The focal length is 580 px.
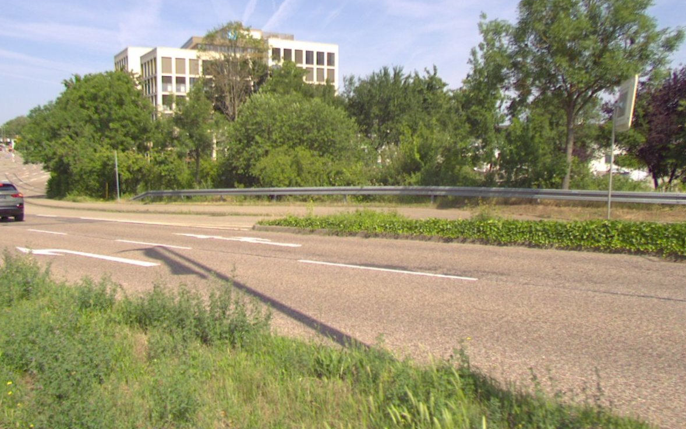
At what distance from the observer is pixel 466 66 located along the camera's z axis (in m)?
27.8

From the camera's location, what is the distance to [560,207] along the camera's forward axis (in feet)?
60.5

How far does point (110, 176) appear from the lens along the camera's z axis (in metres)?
44.3

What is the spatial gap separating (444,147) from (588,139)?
54.1ft

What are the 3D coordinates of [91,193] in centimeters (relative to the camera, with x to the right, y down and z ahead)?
(-1996, -161, 4512)

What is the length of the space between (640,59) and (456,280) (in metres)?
12.3

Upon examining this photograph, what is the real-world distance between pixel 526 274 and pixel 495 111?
22287mm

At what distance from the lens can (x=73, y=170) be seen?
48.3m

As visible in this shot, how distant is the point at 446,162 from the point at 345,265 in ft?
51.5

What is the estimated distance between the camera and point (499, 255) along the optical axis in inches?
402

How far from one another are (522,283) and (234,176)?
105ft

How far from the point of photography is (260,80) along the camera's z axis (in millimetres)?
57973

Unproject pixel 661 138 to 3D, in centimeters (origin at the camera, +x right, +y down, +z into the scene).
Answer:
(1922, -448, 3605)

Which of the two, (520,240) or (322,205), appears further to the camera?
(322,205)

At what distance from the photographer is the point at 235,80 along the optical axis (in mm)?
58734

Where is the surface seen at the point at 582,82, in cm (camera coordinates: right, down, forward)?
(661, -357, 1632)

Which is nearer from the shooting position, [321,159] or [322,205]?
[322,205]

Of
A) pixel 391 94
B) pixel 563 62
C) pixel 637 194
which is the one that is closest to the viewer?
pixel 563 62

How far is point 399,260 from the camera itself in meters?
9.69

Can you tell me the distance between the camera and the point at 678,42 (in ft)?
55.6

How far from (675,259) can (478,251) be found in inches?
120

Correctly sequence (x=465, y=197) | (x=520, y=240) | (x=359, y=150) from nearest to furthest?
(x=520, y=240), (x=465, y=197), (x=359, y=150)

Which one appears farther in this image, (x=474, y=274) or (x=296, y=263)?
(x=296, y=263)
